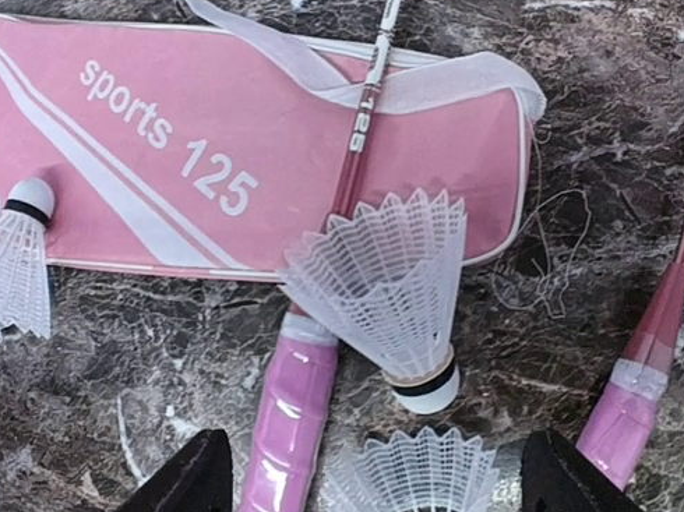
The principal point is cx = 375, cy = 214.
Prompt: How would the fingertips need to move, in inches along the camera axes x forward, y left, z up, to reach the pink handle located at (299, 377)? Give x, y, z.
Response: (3.0, 1.1, -0.3)

